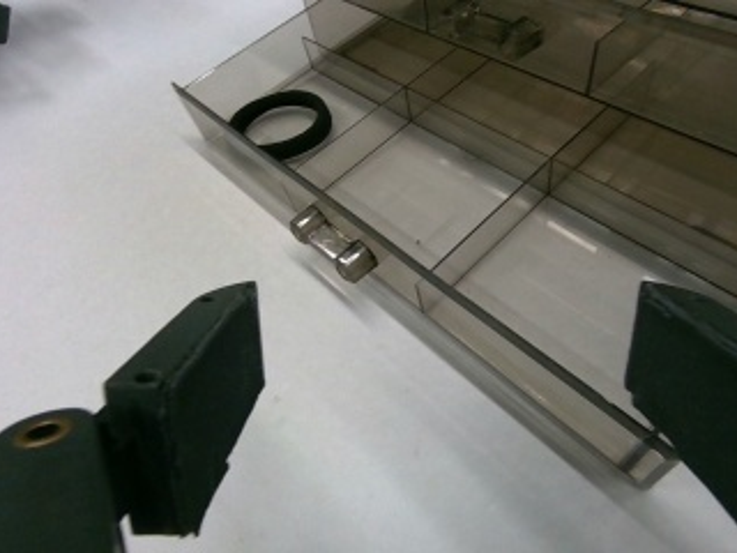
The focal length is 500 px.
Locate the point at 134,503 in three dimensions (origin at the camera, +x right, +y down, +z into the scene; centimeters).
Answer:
(-3.0, 2.9, 6.6)

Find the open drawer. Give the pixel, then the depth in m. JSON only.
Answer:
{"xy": [454, 217], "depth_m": 0.185}

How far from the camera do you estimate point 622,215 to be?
16.9 cm

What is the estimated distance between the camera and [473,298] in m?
0.16

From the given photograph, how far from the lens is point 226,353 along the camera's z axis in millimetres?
80

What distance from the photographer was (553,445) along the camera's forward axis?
0.13 m

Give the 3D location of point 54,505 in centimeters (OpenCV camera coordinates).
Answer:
(-3.1, 2.3, 5.1)

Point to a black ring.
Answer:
(282, 123)

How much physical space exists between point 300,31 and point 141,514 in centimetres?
22.9

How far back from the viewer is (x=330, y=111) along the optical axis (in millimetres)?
236

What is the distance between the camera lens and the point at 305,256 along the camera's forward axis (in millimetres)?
187

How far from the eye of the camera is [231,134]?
196mm

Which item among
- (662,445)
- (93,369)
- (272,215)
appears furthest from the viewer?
(272,215)

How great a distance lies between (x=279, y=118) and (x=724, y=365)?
0.22 metres

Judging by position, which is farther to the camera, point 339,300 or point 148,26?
point 148,26

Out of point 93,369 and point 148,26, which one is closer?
point 93,369

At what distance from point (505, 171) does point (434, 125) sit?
39 mm

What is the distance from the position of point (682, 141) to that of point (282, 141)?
0.15m

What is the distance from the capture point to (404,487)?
0.13 m
